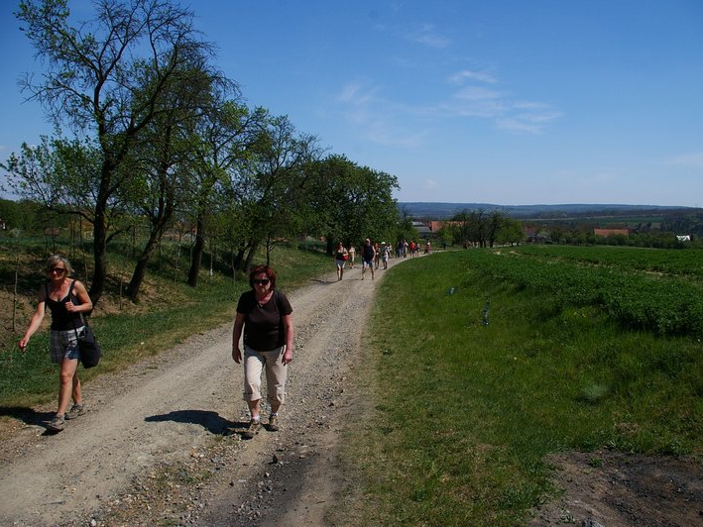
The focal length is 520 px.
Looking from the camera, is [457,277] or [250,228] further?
[250,228]

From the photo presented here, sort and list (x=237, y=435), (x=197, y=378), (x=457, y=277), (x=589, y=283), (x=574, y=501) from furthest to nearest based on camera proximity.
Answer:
1. (x=457, y=277)
2. (x=589, y=283)
3. (x=197, y=378)
4. (x=237, y=435)
5. (x=574, y=501)

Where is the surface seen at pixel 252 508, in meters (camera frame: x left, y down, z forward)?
(0.86, 2.13, 4.56)

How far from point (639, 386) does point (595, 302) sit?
4002 mm

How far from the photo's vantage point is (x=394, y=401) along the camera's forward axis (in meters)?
7.40

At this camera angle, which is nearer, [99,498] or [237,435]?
[99,498]

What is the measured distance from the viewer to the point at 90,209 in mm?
15770

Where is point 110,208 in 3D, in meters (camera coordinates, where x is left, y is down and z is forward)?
(7.25, -1.66, 15.90)

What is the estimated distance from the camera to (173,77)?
16.1 metres

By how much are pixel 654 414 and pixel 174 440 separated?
555 centimetres

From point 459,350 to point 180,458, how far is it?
6.36 metres

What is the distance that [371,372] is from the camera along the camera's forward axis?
9128 mm

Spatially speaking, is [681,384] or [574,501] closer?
[574,501]

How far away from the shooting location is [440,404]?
712cm

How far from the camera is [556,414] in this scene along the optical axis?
664 centimetres

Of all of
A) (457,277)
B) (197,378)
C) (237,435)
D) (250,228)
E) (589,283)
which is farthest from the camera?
(250,228)

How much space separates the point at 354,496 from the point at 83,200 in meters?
14.0

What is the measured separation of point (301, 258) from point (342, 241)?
11.1m

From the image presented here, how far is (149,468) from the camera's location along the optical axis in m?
5.19

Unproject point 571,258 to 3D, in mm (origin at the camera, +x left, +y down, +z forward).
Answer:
(-14596, -358, 34517)

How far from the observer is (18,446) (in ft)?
18.5

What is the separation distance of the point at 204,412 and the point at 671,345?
21.3 ft

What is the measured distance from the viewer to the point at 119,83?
1554cm
